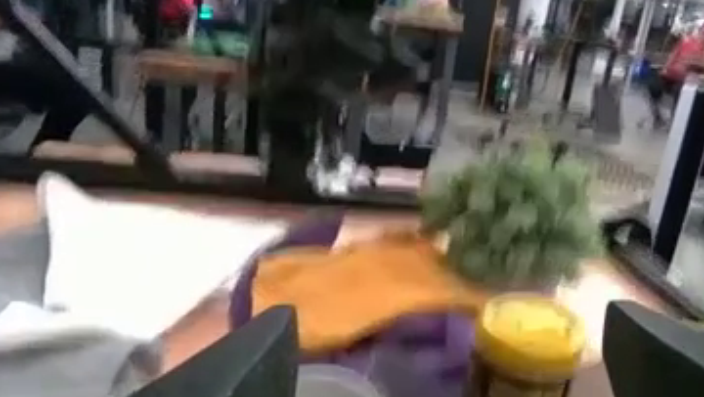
How much distance separates the camera from the point at x=626, y=132? Round it. Say it as you would aloud.

four hundred eighty-four centimetres

The point at x=560, y=106 — depth? Round it. Say it as you would aloud.

five hundred four centimetres

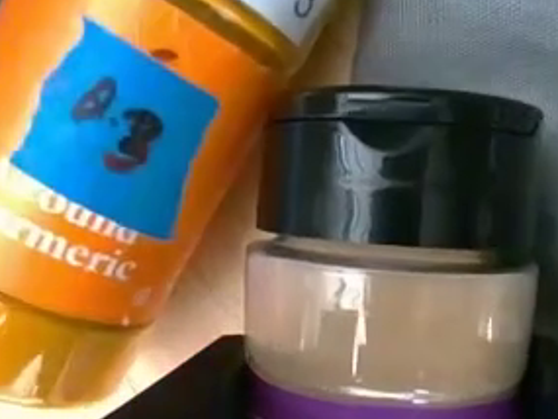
How much distance separates the camera from the point at x=525, y=139? Round it. Say it as you would aloud.

nine centimetres

The point at x=38, y=138 — depth? Round it. Say it as you would aloud.

nine centimetres

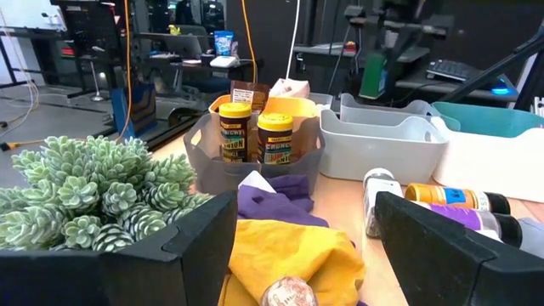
How much distance separates the camera from the point at x=337, y=138? Round it. Say it as you would aloud.

forty-two centimetres

The point at x=512, y=239 — depth? Round it. Say it as you would aloud.

thirty centimetres

